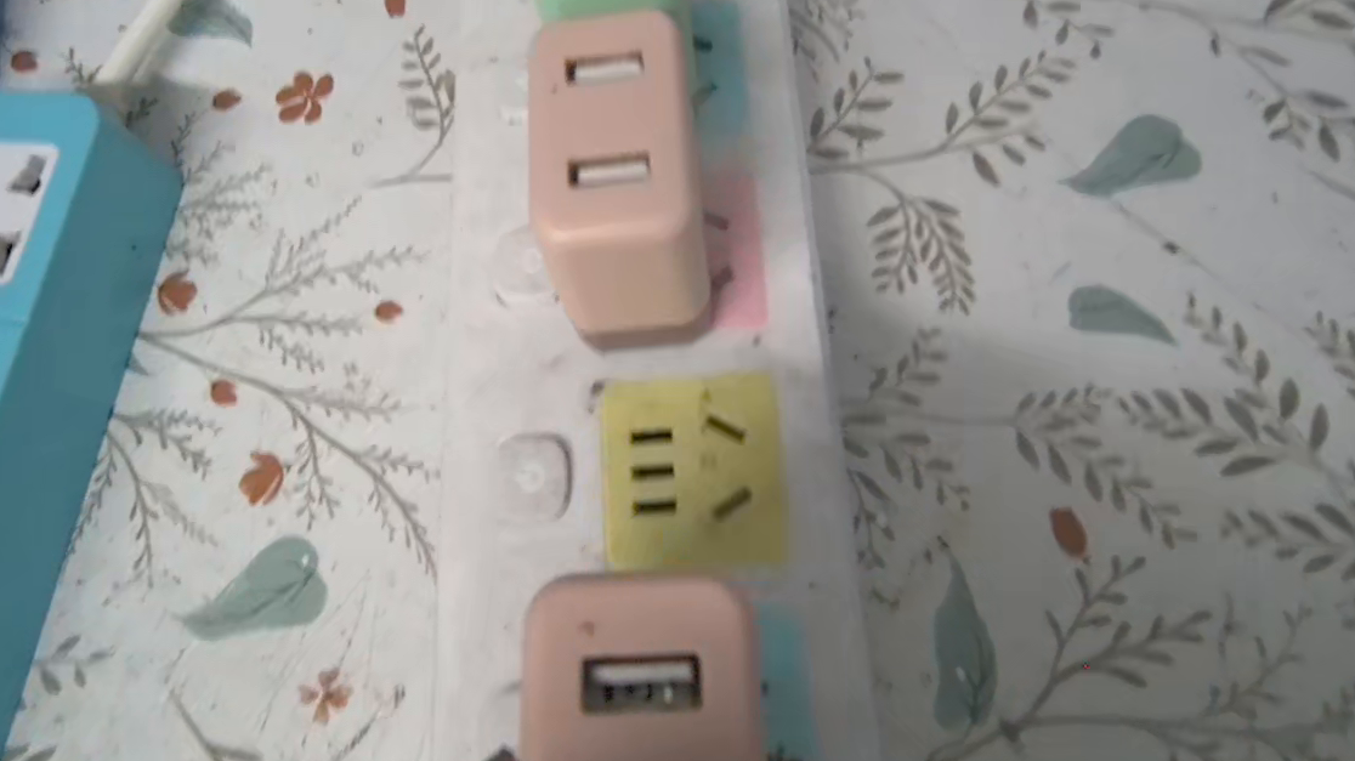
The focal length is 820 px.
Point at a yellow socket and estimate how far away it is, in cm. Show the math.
Location: (695, 470)
Edges: (604, 482), (783, 467)
Apparent size = √((783 - 604)² + (482 - 467)²) = 180 px
Physical size ≈ 3.4 cm
Depth = focal length · physical size / apparent size = 820 · 3.4 / 180 = 15.5 cm
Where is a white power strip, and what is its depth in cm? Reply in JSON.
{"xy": [798, 336], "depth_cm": 16.0}
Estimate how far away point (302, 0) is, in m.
0.241
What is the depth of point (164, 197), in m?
0.218
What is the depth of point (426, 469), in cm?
19.1
